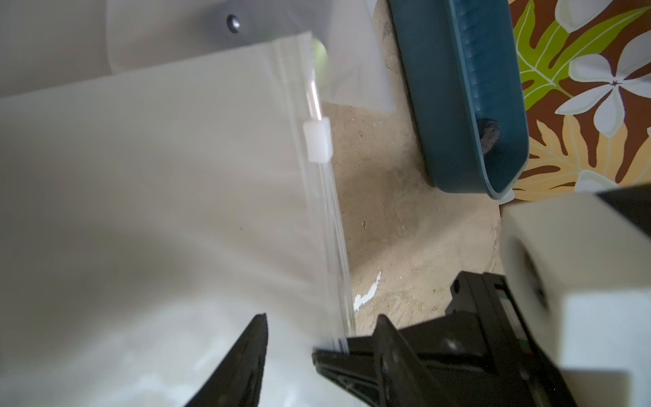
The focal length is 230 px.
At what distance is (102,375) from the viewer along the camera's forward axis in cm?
11.1

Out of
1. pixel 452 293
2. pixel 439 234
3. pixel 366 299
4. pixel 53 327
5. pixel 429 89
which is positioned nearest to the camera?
pixel 53 327

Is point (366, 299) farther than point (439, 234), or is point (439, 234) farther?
point (439, 234)

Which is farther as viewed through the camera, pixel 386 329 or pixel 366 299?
pixel 366 299

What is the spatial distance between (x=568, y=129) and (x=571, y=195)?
582 mm

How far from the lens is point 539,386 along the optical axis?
91mm

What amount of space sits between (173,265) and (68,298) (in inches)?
1.63

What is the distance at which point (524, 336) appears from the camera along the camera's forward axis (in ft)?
0.343

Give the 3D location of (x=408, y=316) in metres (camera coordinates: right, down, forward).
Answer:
(0.101, 0.130, 0.271)

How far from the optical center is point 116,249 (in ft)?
0.380

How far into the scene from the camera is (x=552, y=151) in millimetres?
472

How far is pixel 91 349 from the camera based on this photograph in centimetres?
10.9

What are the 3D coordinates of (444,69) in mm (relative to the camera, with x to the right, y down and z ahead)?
(129, -131, 244)

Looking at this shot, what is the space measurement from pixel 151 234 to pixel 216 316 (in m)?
0.060

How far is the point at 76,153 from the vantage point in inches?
4.24

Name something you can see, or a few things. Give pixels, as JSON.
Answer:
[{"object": "bag", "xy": [141, 175]}]

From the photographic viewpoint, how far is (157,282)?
0.412 ft
